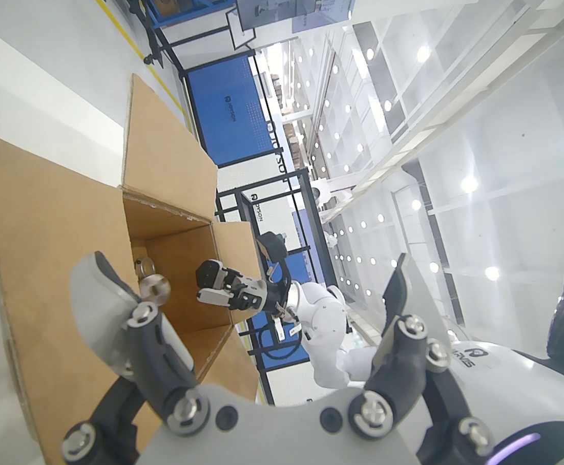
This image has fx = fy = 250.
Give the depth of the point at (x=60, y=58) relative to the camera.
Approximately 1.24 metres.
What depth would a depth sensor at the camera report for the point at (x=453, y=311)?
Looks like 4.72 metres.
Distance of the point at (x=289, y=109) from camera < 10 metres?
yep
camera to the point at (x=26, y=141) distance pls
It's roughly 0.30 metres from the lens.
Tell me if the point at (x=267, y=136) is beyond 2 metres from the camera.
yep
